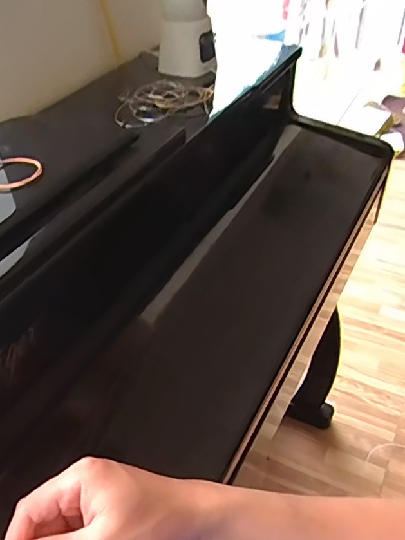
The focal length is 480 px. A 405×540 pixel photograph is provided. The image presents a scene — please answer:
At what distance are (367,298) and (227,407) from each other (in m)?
0.60

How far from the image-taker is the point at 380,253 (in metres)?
1.77

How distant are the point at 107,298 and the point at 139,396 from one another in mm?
376

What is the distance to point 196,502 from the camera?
31.2 centimetres

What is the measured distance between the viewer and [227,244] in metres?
1.25

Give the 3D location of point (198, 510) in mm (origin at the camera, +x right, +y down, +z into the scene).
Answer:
(-2, 161, 308)

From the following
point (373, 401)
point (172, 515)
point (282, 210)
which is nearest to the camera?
point (172, 515)

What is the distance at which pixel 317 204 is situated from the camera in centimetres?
103.6

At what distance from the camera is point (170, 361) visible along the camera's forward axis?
149.0 cm

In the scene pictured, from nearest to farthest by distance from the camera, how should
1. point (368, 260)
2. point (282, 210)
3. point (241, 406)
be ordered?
point (282, 210)
point (241, 406)
point (368, 260)

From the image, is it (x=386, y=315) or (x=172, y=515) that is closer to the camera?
(x=172, y=515)

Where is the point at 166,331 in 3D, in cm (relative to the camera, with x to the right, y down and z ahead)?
(-10.9, 18.9, 145.1)

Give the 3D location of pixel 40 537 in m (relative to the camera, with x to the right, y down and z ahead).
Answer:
(-0.104, 0.171, 0.290)

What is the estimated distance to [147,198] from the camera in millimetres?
1097

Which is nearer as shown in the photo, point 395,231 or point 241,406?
point 241,406

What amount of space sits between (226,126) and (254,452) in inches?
31.49

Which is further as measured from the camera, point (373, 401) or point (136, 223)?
point (373, 401)

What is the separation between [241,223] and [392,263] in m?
0.82

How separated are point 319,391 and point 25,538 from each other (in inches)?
42.33

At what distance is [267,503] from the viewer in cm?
32.8

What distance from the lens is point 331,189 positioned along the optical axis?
0.96 m

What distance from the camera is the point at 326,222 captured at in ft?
3.59

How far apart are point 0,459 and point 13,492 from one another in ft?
0.32
